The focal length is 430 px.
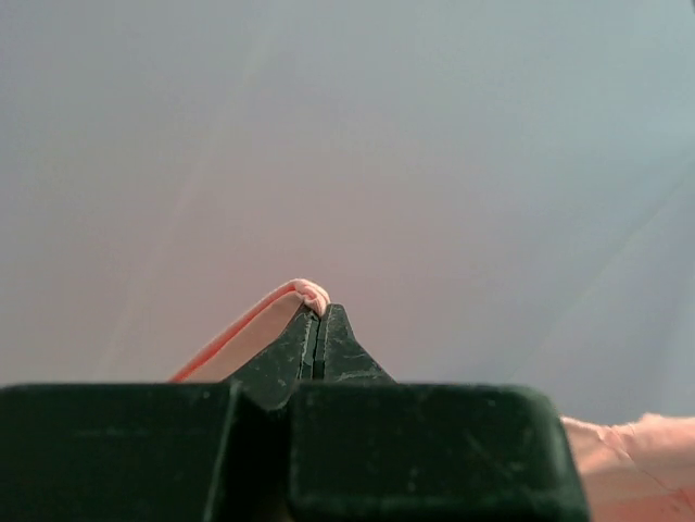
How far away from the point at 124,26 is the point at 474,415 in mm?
428

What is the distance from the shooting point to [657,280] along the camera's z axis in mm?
800

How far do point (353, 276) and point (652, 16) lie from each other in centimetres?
53.7

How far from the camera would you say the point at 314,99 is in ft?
1.49

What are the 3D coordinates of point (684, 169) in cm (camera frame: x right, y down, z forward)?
(65.6, -18.2, 80.0)

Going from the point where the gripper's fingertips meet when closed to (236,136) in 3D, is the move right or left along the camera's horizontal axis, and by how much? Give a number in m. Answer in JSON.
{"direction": "left", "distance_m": 0.102}

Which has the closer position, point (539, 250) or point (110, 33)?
point (110, 33)

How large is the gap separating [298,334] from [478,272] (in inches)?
26.24

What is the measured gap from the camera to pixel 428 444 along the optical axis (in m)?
0.03

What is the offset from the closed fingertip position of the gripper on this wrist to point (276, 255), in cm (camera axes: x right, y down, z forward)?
(-7.5, -3.0, 39.7)

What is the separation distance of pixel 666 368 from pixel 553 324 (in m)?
0.22

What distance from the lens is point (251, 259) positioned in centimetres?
53.3

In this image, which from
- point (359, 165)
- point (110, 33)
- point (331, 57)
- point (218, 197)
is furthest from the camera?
point (359, 165)

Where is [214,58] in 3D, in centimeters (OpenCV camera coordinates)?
(-11.6, -19.2, 39.4)

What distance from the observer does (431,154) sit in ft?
1.82

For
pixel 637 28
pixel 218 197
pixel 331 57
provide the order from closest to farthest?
pixel 331 57 < pixel 218 197 < pixel 637 28

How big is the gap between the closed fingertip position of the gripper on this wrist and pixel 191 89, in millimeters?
338

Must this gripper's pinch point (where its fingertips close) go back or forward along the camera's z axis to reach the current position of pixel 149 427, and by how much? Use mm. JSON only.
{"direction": "back", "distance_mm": 117}

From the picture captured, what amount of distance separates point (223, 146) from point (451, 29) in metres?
0.28

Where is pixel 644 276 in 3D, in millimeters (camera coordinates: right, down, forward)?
(591, 22, 817)

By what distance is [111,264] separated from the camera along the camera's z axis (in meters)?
0.46

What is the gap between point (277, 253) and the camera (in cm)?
54.5

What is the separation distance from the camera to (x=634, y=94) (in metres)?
0.64

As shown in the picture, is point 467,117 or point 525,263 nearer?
point 467,117

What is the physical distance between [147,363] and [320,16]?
46.0 cm

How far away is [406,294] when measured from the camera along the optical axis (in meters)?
0.69

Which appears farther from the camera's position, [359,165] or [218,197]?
[359,165]
